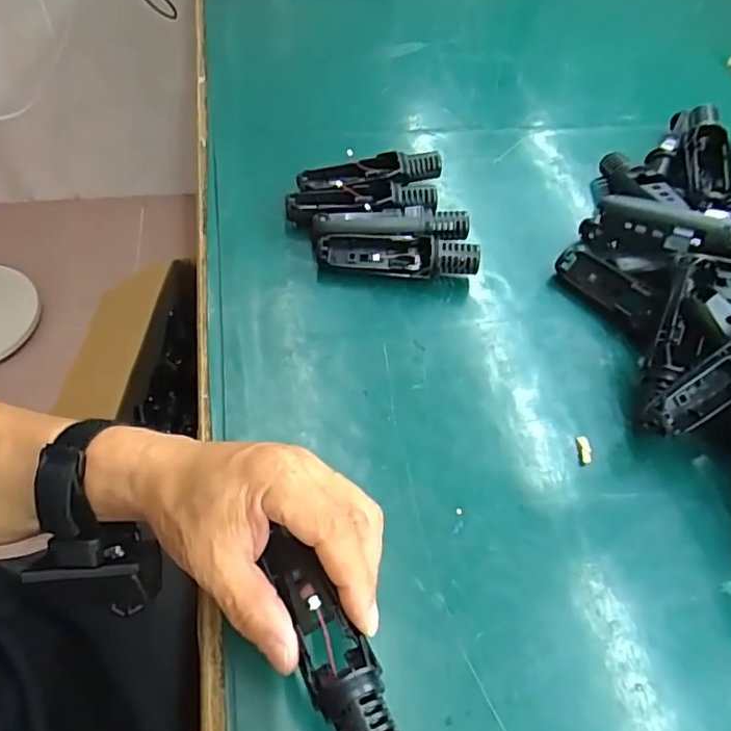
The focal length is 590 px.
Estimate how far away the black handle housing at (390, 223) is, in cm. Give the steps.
Edge pixels: (311, 221), (469, 224)
Actual size: about 12.6 cm
Apparent size = sqrt((469 - 311)^2 + (224 - 221)^2) = 158 px
Depth = focal length * actual size / apparent size = 590 * 12.6 / 158 = 47.1 cm
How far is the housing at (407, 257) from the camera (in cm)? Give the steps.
Edge pixels: (315, 256), (481, 258)
Actual size: about 12.8 cm
Apparent size = sqrt((481 - 315)^2 + (258 - 256)^2) = 166 px
Depth = focal length * actual size / apparent size = 590 * 12.8 / 166 = 45.5 cm
